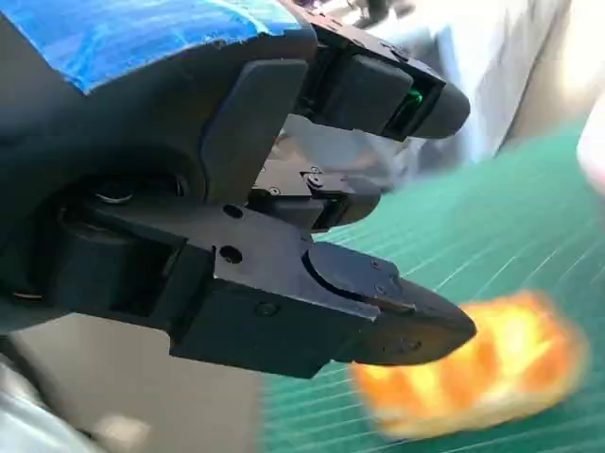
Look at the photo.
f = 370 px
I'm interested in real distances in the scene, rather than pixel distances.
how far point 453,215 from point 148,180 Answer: 333 mm.
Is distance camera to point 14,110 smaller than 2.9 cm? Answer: No.
